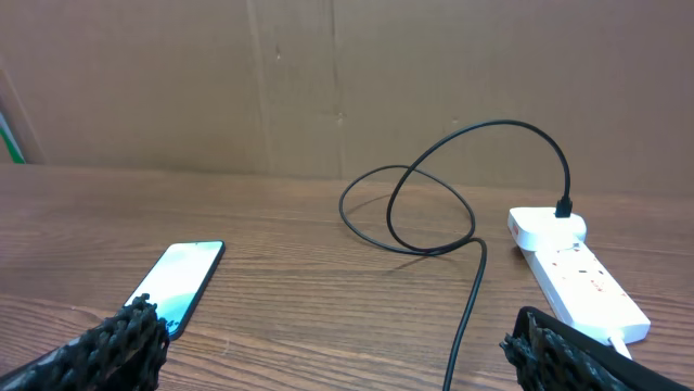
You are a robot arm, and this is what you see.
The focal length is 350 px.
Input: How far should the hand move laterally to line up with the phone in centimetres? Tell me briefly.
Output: About 19.1 cm to the left.
